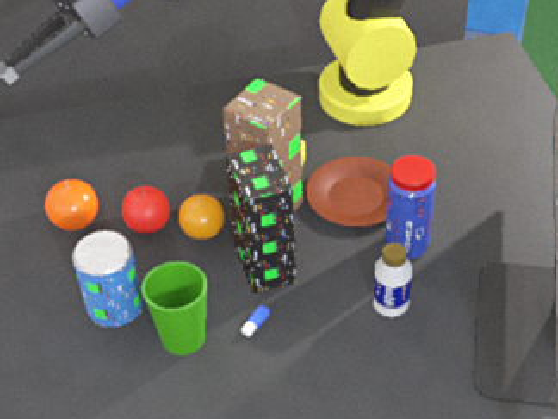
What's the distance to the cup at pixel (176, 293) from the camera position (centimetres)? Maybe 128 cm.
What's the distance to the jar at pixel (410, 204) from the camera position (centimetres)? Maybe 130 cm.
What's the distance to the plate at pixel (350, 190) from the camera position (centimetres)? Maybe 147 cm.
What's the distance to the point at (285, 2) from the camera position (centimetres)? Maybe 185 cm.
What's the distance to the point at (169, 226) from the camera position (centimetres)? Maybe 144 cm.
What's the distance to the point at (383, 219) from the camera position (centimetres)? Maybe 141 cm.
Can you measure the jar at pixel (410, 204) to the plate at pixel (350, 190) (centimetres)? 18 cm
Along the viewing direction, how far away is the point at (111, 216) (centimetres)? That's 145 cm.
